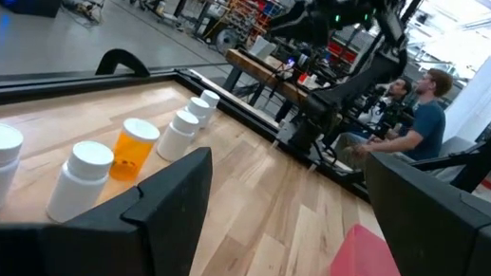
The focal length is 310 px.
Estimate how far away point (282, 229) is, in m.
0.46
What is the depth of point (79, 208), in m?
0.28
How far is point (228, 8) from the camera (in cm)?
461.8
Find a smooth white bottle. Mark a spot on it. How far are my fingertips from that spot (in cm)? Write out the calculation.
Where the fingertips would meet: pixel (293, 166), depth ≈ 11.0 cm
Smooth white bottle: pixel (178, 137), depth ≈ 45.2 cm
Forward = object depth - fingertip depth = 45.2 - 11.0 = 34.2 cm
Right of the fingertips ≈ -13.8 cm
Down from the fingertips ≈ 1.7 cm
Distance = √(forward² + right² + down²) = √(34.2² + (-13.8)² + 1.7²) = 36.9 cm
